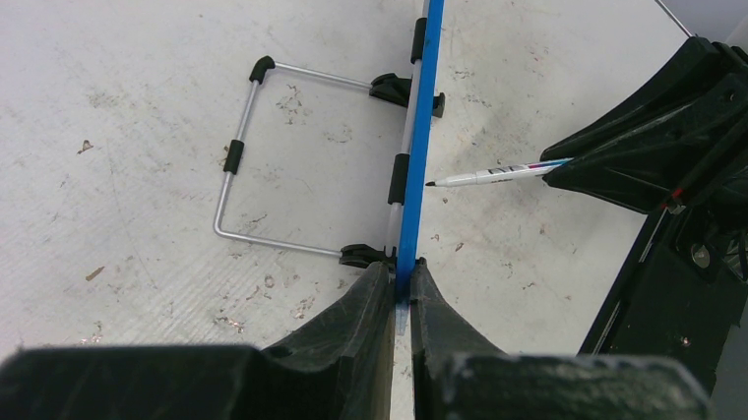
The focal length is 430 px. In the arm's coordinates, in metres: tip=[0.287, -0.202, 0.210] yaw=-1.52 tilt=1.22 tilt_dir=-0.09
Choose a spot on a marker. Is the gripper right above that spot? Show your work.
Marker: at (502, 174)
Spot straight below the gripper: (313, 317)
Offset right in the picture ≈ 0.105 m
Offset up in the picture ≈ 0.094 m
Picture right, in the arm's axes = (cos(yaw), sin(yaw)) = (cos(-1.52), sin(-1.52)) = (0.051, -0.999)
Picture up, in the arm's axes = (-sin(yaw), cos(yaw)) = (0.999, 0.051)
Move = offset right * picture right + offset up * picture up = 0.105 * (0.051, -0.999) + 0.094 * (0.999, 0.051) = (0.099, -0.100) m
Target = tip + move = (0.287, -0.202) + (0.099, -0.100) = (0.386, -0.302) m
Length of the move = sqrt(0.099^2 + (-0.100)^2) = 0.141 m
Lined up (within 0.02 m)? 0.141 >= 0.02, so no
